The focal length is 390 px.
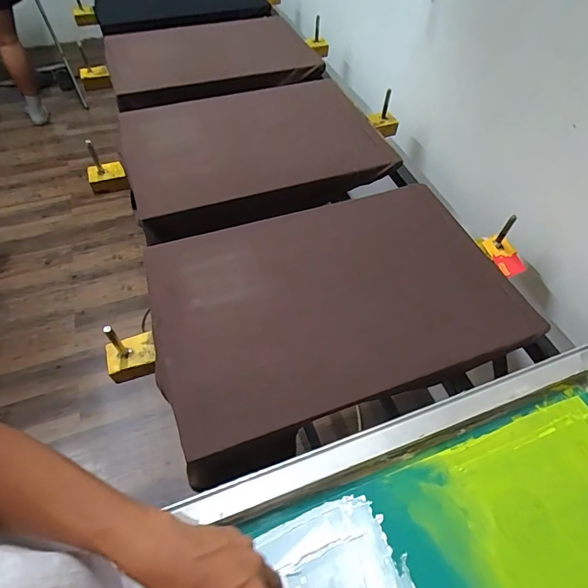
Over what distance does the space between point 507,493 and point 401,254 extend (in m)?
0.417

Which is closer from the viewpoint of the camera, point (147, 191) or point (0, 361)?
point (147, 191)

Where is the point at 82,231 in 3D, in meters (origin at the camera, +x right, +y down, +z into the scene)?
(-1.037, -0.304, 1.911)

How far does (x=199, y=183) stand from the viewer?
1.030 m

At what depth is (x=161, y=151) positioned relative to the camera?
3.393 ft

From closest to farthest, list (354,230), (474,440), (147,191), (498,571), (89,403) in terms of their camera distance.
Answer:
(498,571), (474,440), (354,230), (147,191), (89,403)

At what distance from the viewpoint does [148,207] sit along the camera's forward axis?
107.9cm

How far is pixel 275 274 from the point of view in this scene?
2.388 ft

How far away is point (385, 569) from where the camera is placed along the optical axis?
0.451 m

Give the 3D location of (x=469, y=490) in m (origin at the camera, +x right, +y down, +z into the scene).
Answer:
(0.228, 0.255, 0.505)

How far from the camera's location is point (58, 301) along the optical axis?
1725 mm

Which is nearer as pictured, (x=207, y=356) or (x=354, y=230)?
(x=207, y=356)

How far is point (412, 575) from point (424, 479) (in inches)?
4.21

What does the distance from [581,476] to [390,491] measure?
0.867 ft

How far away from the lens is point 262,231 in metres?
0.775

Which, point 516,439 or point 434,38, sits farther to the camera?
point 434,38

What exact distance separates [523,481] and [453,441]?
0.096m

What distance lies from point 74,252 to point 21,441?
5.695 ft

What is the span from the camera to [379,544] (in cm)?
46.5

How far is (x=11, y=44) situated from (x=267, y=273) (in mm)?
2321

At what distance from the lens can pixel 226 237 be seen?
2.494ft

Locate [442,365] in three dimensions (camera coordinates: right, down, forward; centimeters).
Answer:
(24.6, 11.8, 64.5)

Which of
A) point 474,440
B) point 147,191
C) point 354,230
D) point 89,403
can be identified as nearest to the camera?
point 474,440
